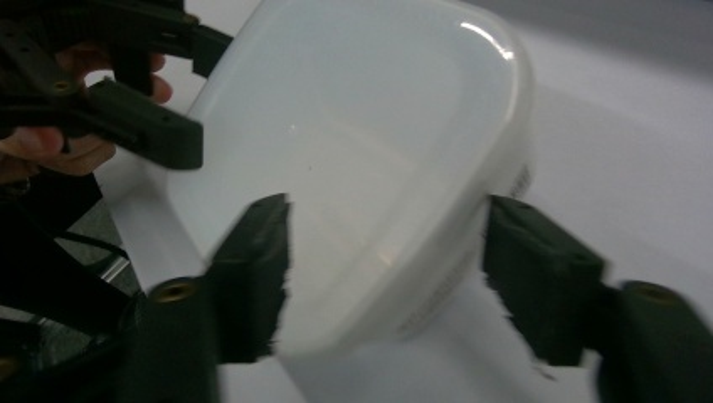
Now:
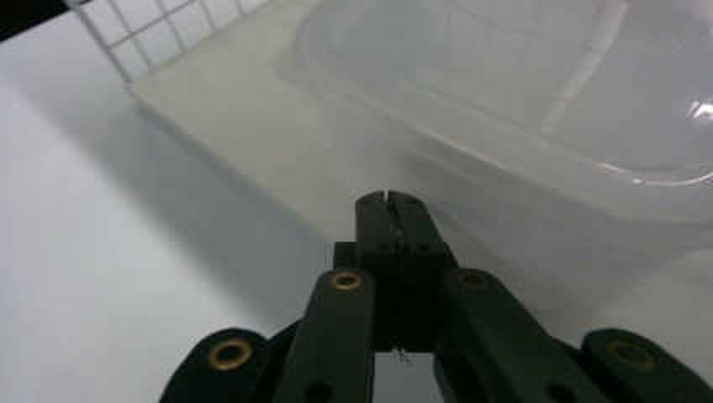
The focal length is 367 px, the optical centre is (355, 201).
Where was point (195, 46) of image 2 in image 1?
out of view
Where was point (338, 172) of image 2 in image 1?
out of view
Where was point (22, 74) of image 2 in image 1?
out of view
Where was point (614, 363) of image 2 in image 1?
on the gripper
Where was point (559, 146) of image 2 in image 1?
out of view
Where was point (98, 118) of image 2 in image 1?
out of view
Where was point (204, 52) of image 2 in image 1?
out of view
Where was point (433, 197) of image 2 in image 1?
out of view
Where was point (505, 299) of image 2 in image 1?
on the gripper
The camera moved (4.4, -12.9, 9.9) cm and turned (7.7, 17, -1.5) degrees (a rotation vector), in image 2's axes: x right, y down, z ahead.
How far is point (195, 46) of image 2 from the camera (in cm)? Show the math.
Match in image 1: out of view, so can't triangulate
Estimated depth: about 23.6 cm
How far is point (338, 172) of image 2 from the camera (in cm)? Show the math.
Match in image 1: out of view, so can't triangulate
Estimated depth: about 16.8 cm
